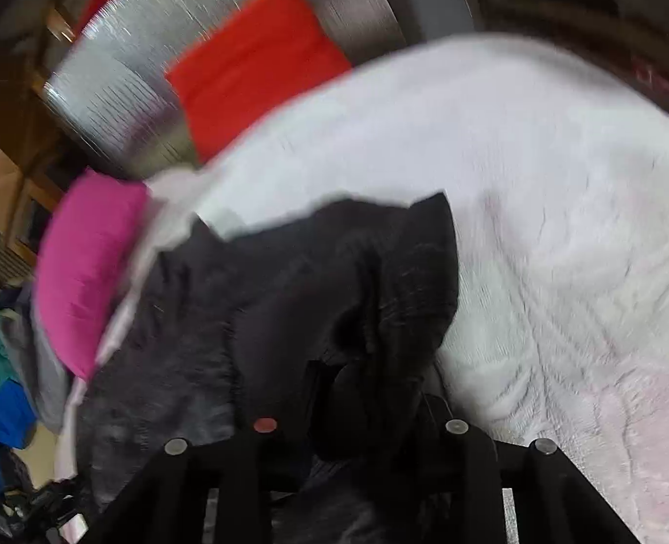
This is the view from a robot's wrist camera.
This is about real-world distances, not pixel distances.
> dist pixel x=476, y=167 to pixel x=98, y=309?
561 mm.
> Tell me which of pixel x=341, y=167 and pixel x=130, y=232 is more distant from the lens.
Pixel x=130, y=232.
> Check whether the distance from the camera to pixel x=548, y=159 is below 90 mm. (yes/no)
No.
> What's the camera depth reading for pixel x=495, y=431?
104 mm.
